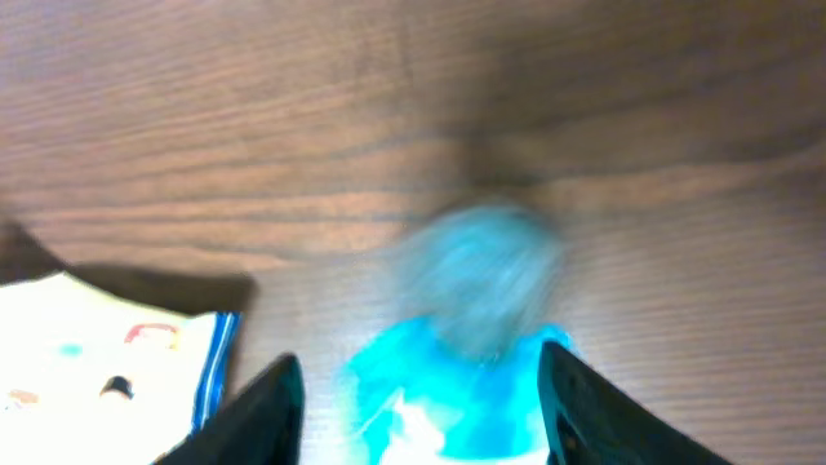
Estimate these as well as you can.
Tell me whether the jaws would still fall short of the bottle at 465,328 once pushed 20 centimetres along their axis. Answer yes or no.
no

How far to the left or right of where the gripper is pointing is the bottle at 465,328? Use cm.
Centering the tool tip on the bottle at 465,328 calls for a sideways translation of 2.7 centimetres right.

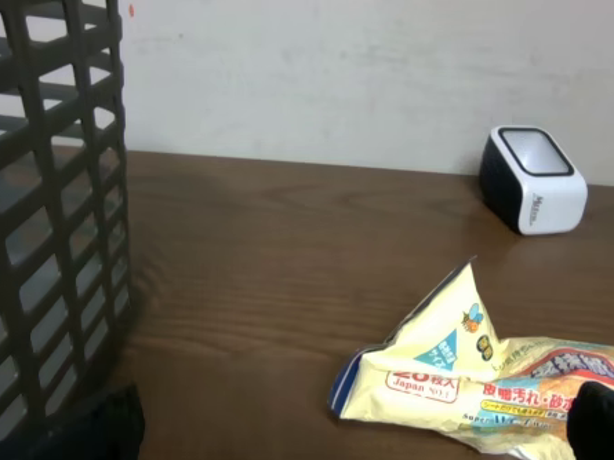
Tell me whether the jaws would still fall short of the scanner once pushed 19 centimetres along their axis. Answer yes or no.
yes

How far to the left or right of where the gripper is pointing is the snack bag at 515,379? Use cm.
Centering the tool tip on the snack bag calls for a sideways translation of 9.1 centimetres right.

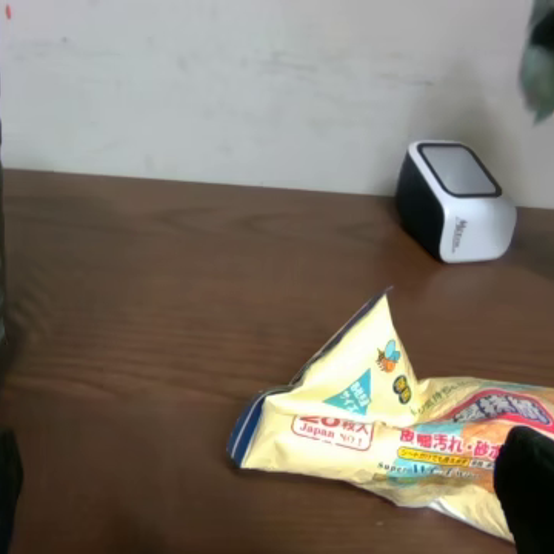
Tell me whether the jaws would still fall short of the scanner once pushed 60 centimetres along their axis. Answer yes or no.
no

How far to the left or right of where the gripper is pointing is the scanner? Use cm.
Centering the tool tip on the scanner calls for a sideways translation of 19.4 centimetres right.

